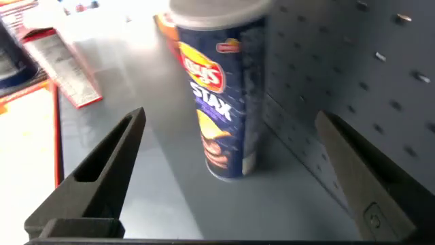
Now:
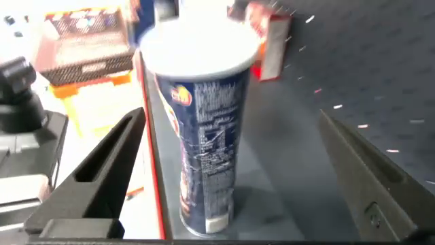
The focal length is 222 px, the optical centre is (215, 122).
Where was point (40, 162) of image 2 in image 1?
out of view
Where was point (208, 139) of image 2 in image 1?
moved
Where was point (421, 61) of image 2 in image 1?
[308, 47]
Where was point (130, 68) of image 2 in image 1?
hidden
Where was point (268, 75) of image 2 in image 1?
hidden
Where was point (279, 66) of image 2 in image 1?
hidden
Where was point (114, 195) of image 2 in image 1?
on the gripper
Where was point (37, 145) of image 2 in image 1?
out of view
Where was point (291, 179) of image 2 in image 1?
[211, 189]
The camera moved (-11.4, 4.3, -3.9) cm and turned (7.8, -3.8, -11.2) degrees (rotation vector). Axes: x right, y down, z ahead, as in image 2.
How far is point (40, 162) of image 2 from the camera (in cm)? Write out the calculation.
In image 1: out of view, so can't triangulate
Estimated depth ≈ 44.3 cm
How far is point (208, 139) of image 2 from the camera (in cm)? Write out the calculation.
In image 1: it moved, so can't triangulate
Estimated depth ≈ 15.9 cm
